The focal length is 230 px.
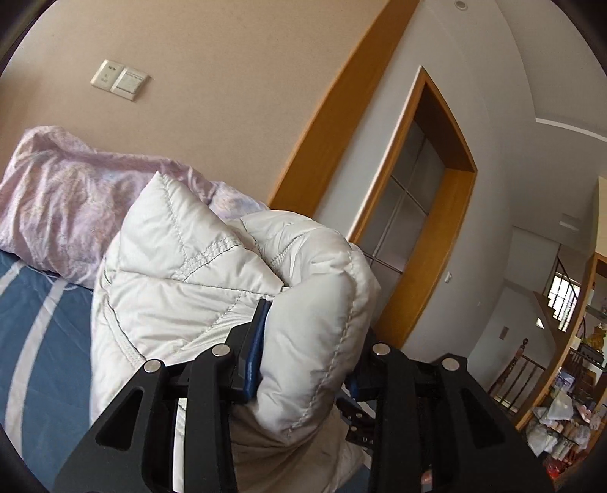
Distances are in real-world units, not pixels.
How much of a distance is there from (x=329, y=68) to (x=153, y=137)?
0.607 meters

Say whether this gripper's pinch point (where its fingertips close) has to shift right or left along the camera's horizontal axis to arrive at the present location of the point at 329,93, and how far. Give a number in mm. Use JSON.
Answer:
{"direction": "right", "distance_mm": 88}

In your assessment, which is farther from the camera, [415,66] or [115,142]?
[415,66]

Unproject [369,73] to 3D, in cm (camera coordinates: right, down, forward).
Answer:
(25.6, -66.4, 69.1)

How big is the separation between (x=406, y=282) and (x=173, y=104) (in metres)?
1.740

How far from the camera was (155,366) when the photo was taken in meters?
0.062

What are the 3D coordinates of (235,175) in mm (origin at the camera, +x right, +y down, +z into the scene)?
(-190, -202, 624)

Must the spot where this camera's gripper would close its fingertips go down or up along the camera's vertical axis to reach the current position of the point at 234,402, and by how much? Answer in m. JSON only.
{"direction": "down", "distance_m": 0.021}

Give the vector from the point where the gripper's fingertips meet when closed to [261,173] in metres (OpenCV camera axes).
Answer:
(-0.120, -0.250, 0.529)

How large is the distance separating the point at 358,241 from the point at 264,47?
780 millimetres

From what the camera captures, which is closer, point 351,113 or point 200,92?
point 200,92

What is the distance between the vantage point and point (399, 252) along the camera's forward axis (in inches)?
61.37

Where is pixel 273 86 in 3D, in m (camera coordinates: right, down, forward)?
(-0.087, -0.479, 0.579)

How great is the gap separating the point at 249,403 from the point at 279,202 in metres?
0.660

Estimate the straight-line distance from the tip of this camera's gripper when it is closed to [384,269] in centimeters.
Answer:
151.4

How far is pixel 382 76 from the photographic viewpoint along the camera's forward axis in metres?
0.722

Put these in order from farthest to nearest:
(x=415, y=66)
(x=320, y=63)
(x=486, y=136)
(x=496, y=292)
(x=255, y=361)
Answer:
1. (x=496, y=292)
2. (x=486, y=136)
3. (x=415, y=66)
4. (x=320, y=63)
5. (x=255, y=361)

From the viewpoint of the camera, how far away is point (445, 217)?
1.451 metres

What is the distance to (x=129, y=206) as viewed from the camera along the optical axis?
394 mm

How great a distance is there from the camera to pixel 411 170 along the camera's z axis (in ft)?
4.372

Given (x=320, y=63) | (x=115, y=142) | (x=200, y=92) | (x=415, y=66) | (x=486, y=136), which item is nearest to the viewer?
(x=115, y=142)

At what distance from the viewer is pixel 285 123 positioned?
2.101 ft

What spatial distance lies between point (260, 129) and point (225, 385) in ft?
2.215

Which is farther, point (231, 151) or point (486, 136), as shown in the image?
point (486, 136)

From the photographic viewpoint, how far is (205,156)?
0.563 metres

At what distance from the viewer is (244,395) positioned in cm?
6.5

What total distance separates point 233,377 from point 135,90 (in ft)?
2.302
